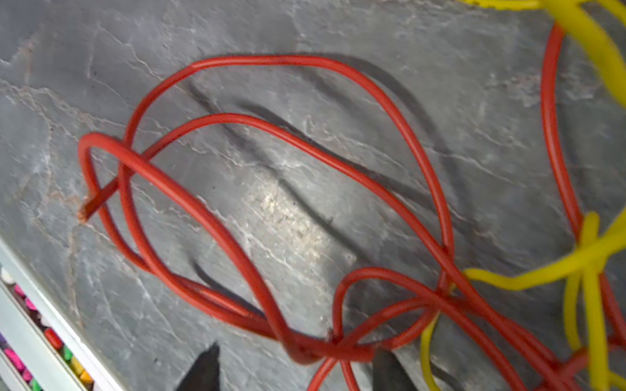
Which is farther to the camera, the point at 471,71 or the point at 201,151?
the point at 201,151

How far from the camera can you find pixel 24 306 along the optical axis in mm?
203

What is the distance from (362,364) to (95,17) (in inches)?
6.48

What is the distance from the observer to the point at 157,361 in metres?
0.17

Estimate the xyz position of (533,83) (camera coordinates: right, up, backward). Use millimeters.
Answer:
(62, 30, -110)

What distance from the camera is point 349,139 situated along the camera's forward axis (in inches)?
5.09

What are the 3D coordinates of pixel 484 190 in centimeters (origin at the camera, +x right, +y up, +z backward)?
(5.0, 0.2, -11.9)

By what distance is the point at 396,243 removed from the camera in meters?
0.13

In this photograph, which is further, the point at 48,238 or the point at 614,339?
the point at 48,238

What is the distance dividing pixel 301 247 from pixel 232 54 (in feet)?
0.23

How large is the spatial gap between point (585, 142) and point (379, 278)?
0.222ft

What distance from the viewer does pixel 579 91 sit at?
10.7 cm

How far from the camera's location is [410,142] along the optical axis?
118mm

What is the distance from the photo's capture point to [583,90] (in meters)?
0.11

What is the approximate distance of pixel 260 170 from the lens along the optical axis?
14.1 centimetres

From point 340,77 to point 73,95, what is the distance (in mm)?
122

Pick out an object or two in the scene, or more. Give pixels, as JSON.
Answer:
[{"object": "thin red plastic-coated wire", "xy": [325, 351]}, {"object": "thin yellow wire", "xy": [625, 85]}]

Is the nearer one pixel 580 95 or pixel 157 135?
pixel 580 95
